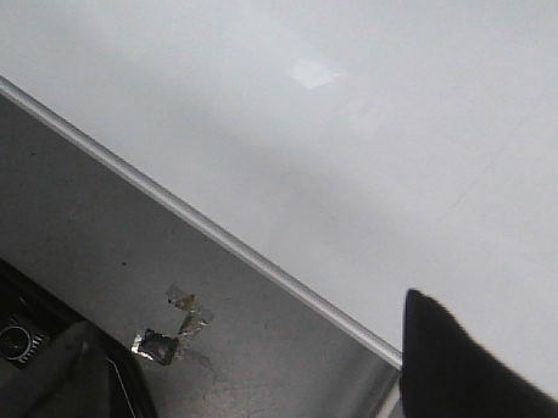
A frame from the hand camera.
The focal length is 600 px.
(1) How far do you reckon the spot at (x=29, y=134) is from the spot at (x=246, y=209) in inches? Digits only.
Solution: 32.8
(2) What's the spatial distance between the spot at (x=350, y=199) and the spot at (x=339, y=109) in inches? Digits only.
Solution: 2.6
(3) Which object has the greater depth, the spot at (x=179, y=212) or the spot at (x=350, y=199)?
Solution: spot at (x=179, y=212)
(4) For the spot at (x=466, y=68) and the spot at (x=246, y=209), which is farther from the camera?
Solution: spot at (x=246, y=209)
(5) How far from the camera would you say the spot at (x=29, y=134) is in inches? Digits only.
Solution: 44.2
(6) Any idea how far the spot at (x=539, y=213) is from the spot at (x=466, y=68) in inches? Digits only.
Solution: 3.7
